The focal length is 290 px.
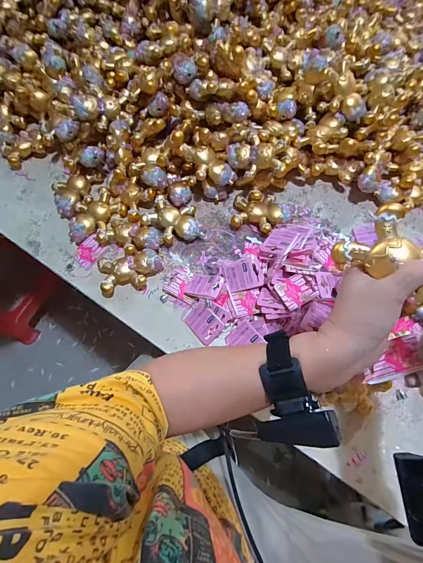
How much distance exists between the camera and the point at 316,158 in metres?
0.565

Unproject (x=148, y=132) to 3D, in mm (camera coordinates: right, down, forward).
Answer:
(-119, -284, 549)

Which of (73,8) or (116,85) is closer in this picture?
(116,85)

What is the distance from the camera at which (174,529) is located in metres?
0.180

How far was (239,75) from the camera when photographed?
0.525 meters

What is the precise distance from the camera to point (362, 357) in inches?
9.95

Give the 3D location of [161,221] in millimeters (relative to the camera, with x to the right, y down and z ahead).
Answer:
(-90, -109, 523)

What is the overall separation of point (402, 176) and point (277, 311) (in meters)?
0.361

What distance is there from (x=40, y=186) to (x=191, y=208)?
32.8 cm

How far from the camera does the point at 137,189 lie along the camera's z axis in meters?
0.550

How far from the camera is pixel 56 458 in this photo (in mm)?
155

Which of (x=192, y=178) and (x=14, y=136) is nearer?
(x=192, y=178)

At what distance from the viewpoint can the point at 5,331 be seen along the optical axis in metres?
1.118

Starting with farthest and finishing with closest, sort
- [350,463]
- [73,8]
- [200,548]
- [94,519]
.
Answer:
1. [73,8]
2. [350,463]
3. [200,548]
4. [94,519]

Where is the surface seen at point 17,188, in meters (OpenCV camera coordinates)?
(-0.398, -0.190, 0.591)

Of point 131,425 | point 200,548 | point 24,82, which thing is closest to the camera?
point 200,548

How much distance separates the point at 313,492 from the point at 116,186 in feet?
3.680

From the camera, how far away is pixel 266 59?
0.597 m

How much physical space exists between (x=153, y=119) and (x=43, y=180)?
266 mm

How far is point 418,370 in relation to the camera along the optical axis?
273 millimetres

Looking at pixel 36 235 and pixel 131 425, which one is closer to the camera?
pixel 131 425

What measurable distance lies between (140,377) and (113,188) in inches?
16.29

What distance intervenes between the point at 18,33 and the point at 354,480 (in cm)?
106.1
